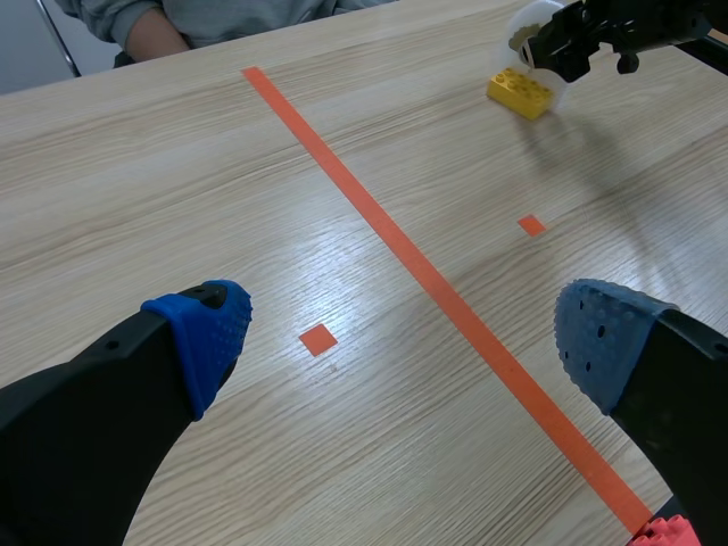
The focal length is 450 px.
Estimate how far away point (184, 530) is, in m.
0.246
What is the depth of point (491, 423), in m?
0.294
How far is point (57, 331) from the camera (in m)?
0.306
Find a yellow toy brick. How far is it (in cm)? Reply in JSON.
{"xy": [516, 91], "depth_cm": 48.1}
